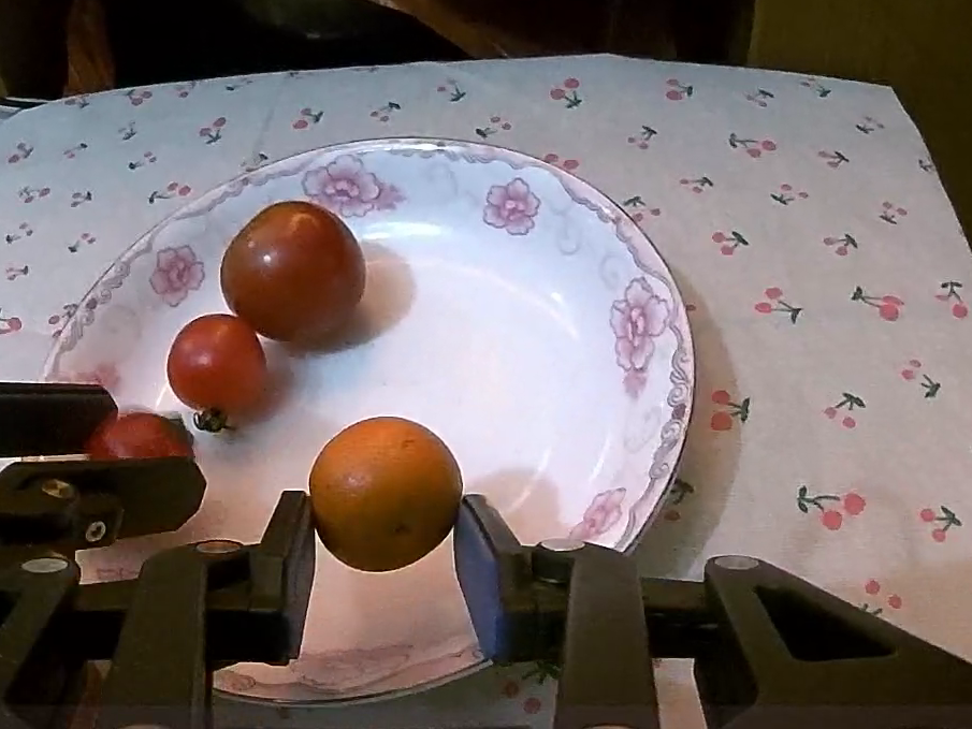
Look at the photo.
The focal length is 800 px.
Order the white floral plate and the small brown round fruit seen at <385, 485> by distance to the camera: which is closest?
(a) the white floral plate
(b) the small brown round fruit
Answer:
b
Any idea how wide the small red tomato seen at <217, 369> is?
(a) 5.9 centimetres
(b) 2.8 centimetres
Answer:
b
Can you estimate how wide the dark red tomato seen at <295, 263> actually is?
(a) 4.0 centimetres
(b) 2.4 centimetres
Answer:
a
Looking at this photo, what's the depth of the cherry-print cloth?
(a) 9.6 centimetres
(b) 18.8 centimetres
(c) 26.4 centimetres
(d) 13.4 centimetres
Answer:
b
Find the real distance, not the image one, between the dark red tomato seen at <295, 263> and the small brown round fruit seen at <385, 485>.
(a) 2.4 centimetres
(b) 4.9 centimetres
(c) 9.8 centimetres
Answer:
c
